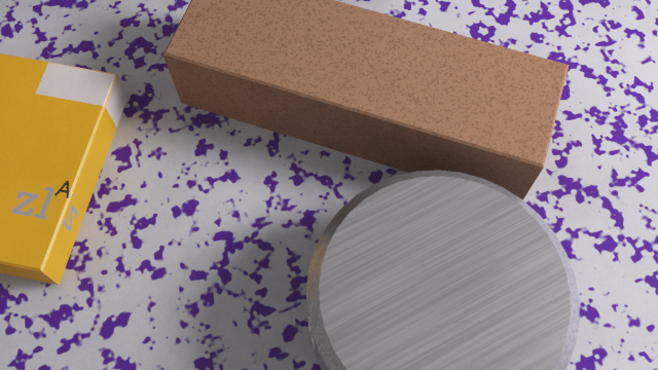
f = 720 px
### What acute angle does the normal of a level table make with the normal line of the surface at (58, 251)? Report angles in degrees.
90°

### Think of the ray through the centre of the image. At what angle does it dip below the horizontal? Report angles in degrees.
66°

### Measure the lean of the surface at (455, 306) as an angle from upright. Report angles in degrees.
90°

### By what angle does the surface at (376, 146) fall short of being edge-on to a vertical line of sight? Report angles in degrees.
0°

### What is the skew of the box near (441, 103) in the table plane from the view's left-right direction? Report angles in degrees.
19°

